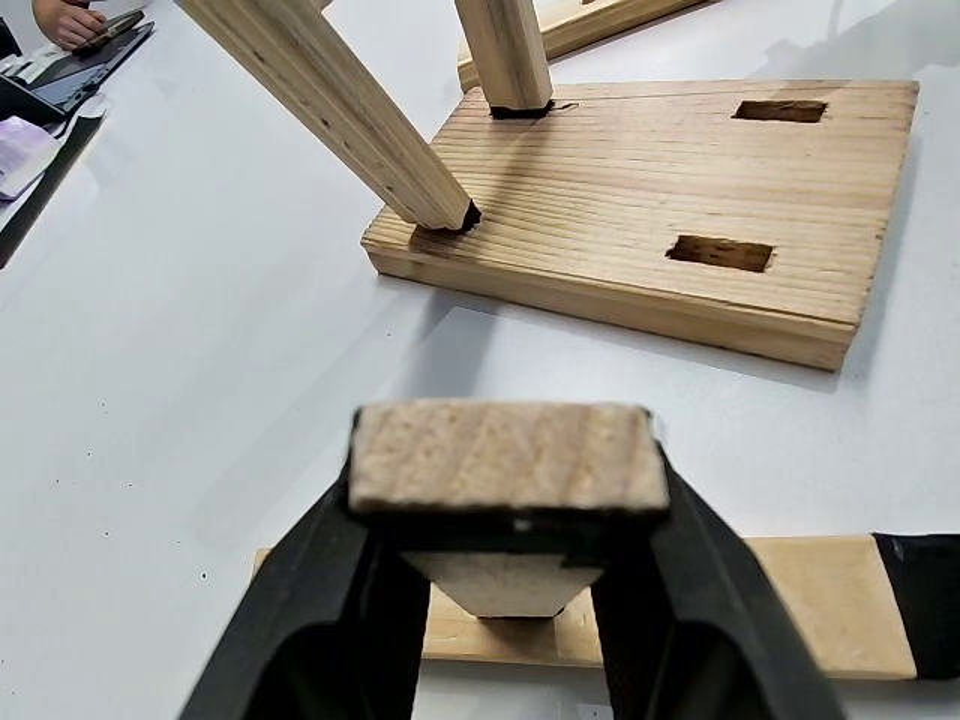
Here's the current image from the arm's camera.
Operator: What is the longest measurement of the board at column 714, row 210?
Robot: Approx. 8.9in
